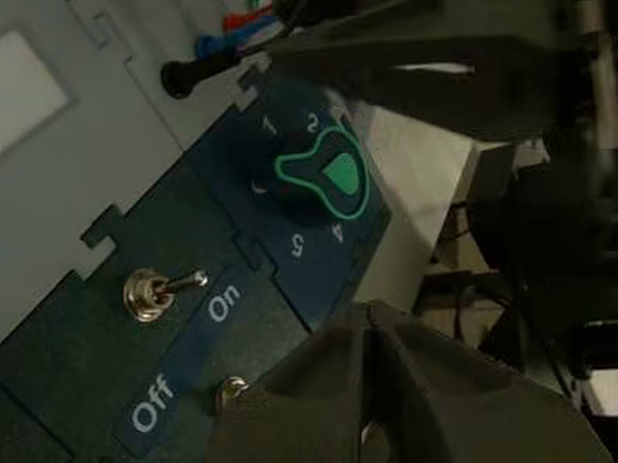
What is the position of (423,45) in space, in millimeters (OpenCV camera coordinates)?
(29, -48, 154)

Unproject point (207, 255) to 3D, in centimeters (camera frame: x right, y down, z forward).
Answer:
(-3.7, 0.9, 22.5)

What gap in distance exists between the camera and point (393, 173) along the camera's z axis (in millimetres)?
351

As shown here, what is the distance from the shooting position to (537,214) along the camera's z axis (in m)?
0.422

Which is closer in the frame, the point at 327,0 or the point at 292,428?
the point at 292,428

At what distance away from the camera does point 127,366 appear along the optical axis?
0.628ft

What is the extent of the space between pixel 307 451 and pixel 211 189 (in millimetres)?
165

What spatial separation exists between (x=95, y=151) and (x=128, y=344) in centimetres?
6.2

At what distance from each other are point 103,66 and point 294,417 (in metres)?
0.156

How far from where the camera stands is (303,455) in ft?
0.246

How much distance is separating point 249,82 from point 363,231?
9.8cm

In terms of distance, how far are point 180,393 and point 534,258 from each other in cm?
30.1

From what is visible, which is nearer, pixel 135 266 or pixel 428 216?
pixel 135 266

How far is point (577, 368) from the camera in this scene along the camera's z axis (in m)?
0.476

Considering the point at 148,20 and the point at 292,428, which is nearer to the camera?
the point at 292,428

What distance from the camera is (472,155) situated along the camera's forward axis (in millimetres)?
470

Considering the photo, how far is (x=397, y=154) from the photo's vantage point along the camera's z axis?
358mm

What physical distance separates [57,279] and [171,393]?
0.055m

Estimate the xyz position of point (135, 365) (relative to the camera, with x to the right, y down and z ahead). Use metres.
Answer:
(-0.054, 0.042, 0.194)

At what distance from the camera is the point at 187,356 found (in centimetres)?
21.1

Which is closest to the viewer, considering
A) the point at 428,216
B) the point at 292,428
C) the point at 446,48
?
the point at 292,428

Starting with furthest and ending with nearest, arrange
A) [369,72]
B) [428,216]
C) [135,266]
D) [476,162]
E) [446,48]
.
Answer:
[476,162] → [428,216] → [135,266] → [369,72] → [446,48]

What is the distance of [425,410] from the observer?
0.298 ft
